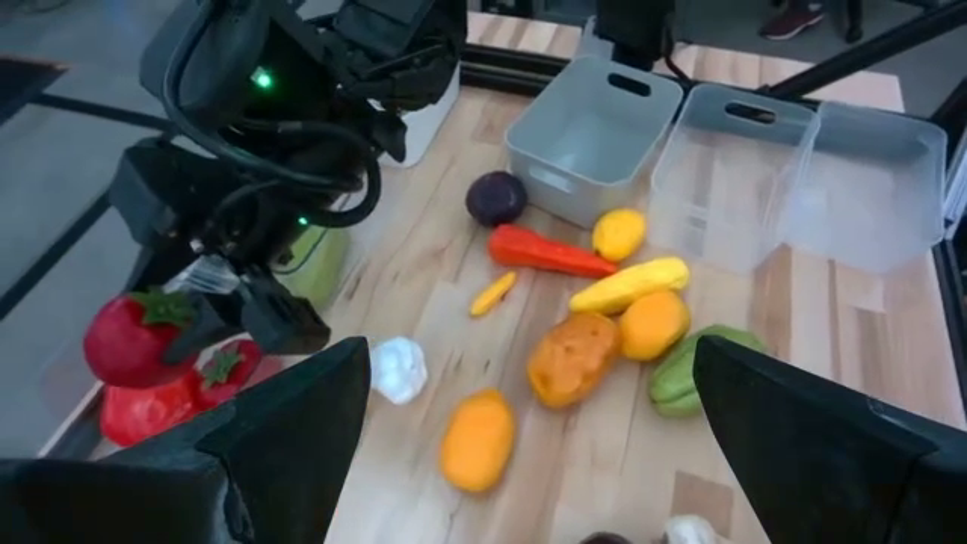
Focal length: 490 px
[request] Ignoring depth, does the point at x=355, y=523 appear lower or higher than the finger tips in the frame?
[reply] In the frame, the point at x=355, y=523 appears lower than the finger tips.
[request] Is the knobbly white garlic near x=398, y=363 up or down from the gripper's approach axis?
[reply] The gripper should go down.
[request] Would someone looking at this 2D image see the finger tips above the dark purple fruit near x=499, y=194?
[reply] No.
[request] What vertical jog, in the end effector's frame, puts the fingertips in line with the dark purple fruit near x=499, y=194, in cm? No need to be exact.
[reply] You'd move 4 cm down.
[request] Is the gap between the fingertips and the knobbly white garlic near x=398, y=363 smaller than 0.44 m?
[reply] Yes.
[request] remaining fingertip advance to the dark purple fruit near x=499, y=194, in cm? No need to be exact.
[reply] That'd be 42 cm.
